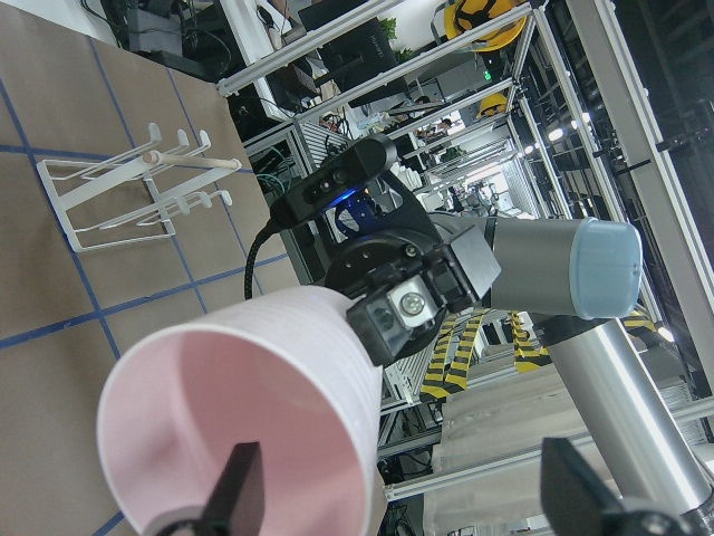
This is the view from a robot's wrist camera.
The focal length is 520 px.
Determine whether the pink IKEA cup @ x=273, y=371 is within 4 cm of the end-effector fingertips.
no
